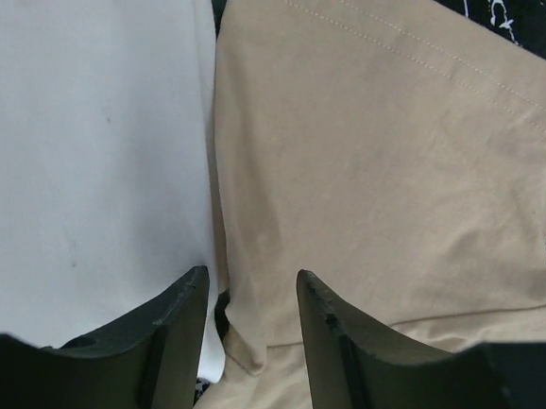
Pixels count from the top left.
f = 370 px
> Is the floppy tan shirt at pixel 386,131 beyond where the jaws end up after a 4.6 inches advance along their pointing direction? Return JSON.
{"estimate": false}
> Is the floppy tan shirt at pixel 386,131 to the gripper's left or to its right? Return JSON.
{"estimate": "right"}
